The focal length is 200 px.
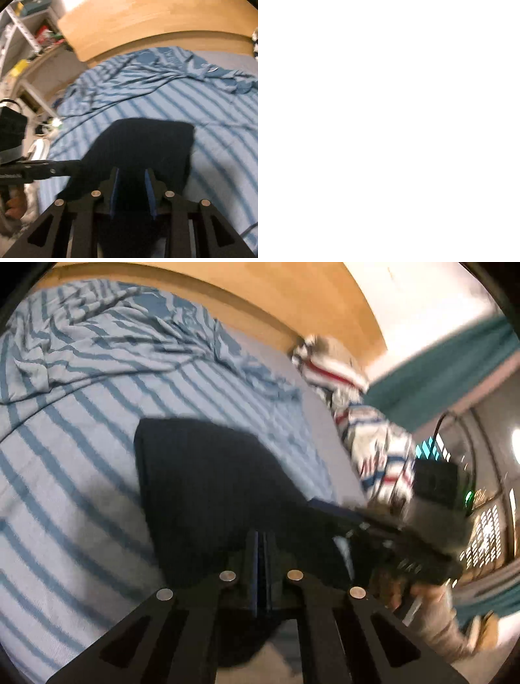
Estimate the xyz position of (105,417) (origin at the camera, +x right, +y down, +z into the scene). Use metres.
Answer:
(-0.177, -0.078, 0.174)

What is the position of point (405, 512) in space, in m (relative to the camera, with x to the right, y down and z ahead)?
(0.171, 0.033, 0.184)

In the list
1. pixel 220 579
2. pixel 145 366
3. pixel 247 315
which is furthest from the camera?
pixel 247 315

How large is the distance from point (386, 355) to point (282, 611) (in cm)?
135.3

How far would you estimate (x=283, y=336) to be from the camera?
1.955ft

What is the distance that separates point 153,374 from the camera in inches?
9.54

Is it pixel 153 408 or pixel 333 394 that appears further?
pixel 333 394

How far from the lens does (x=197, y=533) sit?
126 mm

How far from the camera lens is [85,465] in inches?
5.72

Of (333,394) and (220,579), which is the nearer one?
(220,579)

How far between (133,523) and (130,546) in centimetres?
2.3

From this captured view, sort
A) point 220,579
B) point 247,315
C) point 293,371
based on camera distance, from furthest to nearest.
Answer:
1. point 293,371
2. point 247,315
3. point 220,579

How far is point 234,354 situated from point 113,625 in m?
0.499

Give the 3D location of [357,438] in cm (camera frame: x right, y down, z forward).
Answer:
(34.5, -16.0, 62.3)

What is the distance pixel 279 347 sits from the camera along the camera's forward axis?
646mm

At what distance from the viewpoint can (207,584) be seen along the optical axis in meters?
0.076

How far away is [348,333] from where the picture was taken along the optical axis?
0.624 m

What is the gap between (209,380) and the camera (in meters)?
0.326

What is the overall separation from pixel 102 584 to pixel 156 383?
267 mm

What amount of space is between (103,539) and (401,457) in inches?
32.93

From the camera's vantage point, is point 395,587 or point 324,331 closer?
point 395,587

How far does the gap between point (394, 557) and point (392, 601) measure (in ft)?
0.332

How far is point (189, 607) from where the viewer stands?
2.42 inches
